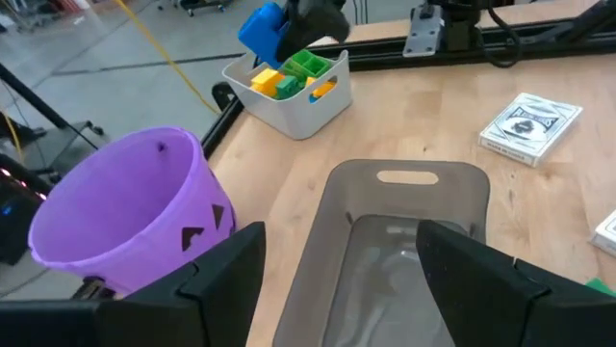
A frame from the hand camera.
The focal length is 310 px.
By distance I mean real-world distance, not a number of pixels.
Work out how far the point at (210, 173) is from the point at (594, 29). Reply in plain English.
A straight line from the point at (210, 173) to the point at (594, 29) would be 51.4 centimeters long.
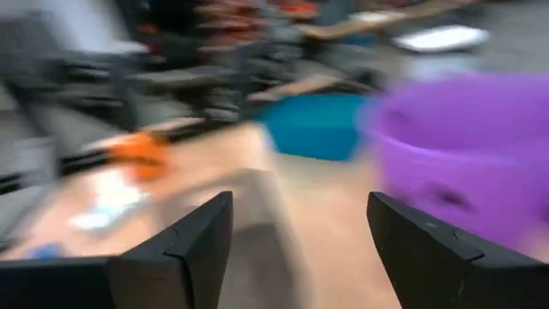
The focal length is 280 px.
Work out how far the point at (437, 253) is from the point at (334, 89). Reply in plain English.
A straight line from the point at (437, 253) to the point at (334, 89) would be 67.5 centimeters long.
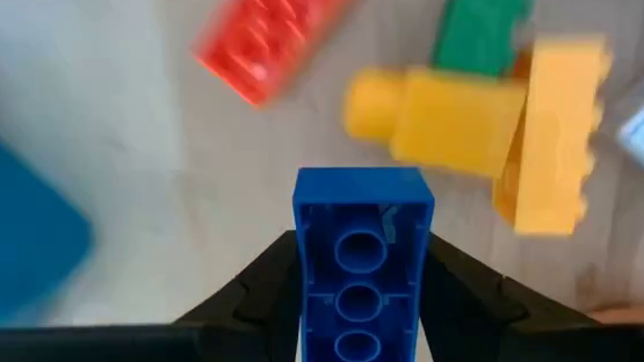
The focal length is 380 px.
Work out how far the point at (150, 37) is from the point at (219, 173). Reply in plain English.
A straight line from the point at (150, 37) to the point at (219, 173) would be 7.3 centimeters long.
